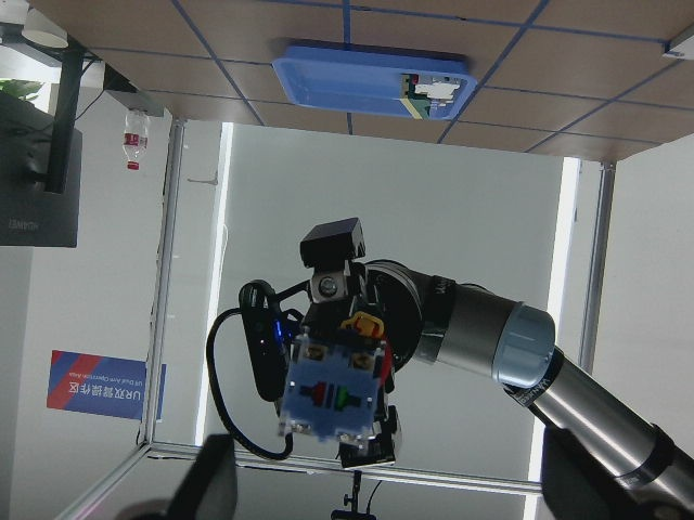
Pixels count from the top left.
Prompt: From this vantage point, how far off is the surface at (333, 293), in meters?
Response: 0.246 m.

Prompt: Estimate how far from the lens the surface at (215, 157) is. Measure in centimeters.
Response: Its depth is about 239.6 cm.

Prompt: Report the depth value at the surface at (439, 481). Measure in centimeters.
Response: That's 137.8 cm.

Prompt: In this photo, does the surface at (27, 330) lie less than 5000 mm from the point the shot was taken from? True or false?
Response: True.

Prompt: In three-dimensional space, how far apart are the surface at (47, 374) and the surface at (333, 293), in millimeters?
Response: About 2732 mm.

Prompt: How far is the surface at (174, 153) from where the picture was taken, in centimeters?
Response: Roughly 133.0 cm.

